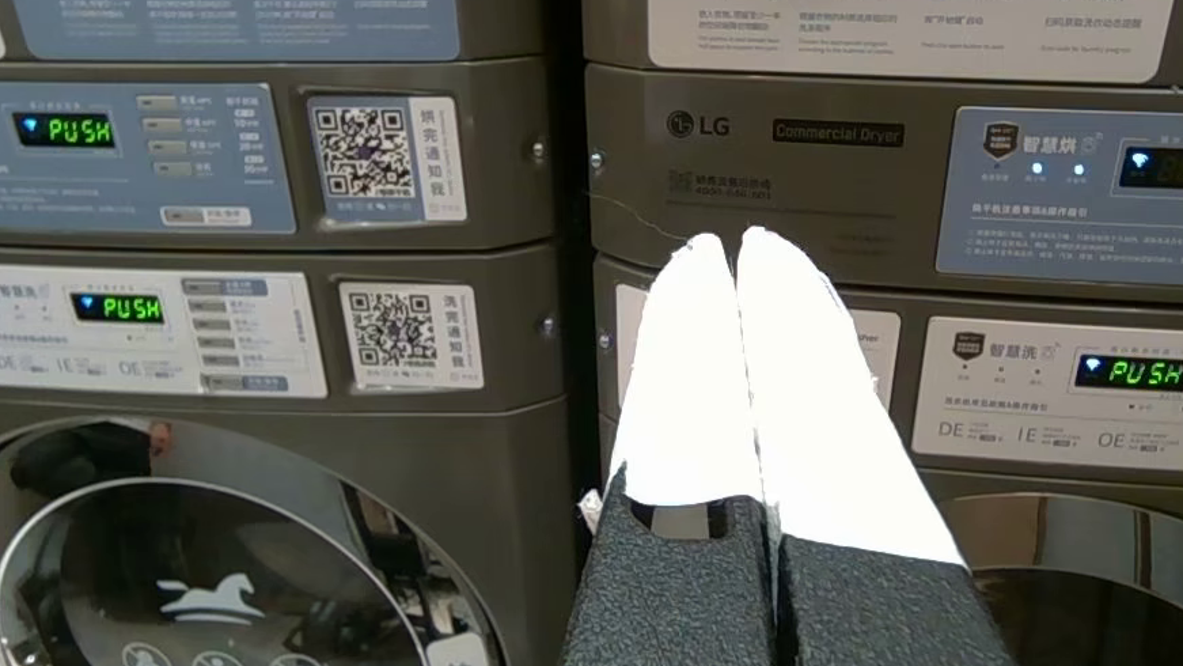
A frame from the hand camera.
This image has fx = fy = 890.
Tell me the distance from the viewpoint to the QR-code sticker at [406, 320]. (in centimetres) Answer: It's 65.3 centimetres away.
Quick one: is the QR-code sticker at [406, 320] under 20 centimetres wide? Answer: Yes
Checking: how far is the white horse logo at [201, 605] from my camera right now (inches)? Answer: The camera is 31.7 inches from the white horse logo at [201, 605].
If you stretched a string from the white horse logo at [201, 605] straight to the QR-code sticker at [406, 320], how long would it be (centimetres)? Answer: Straight line: 38.4 centimetres.
